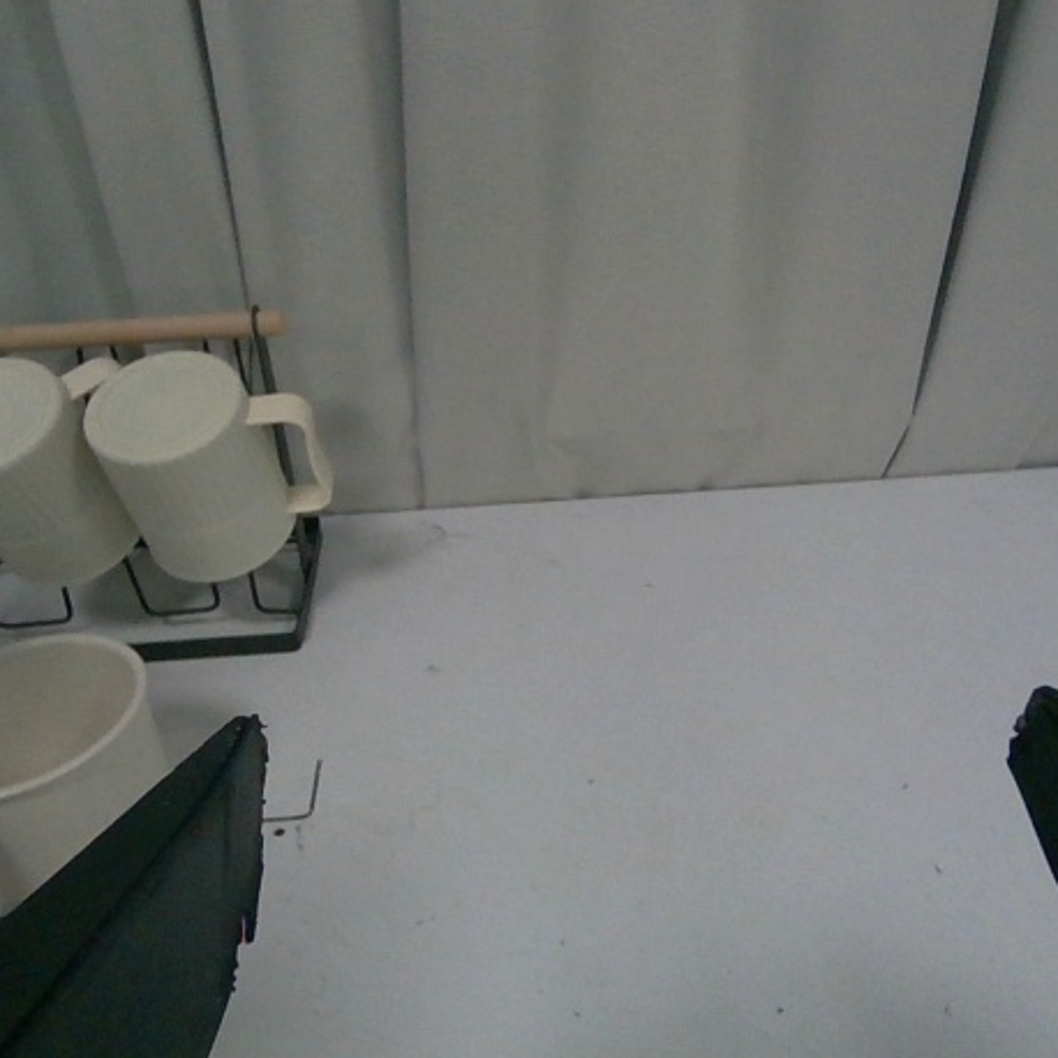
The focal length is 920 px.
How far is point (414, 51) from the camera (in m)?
0.461
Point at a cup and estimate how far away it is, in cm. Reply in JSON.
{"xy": [181, 440], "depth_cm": 41.9}
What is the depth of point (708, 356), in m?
0.589
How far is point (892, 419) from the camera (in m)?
0.632
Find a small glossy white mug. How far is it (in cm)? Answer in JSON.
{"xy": [35, 744], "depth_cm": 40.6}
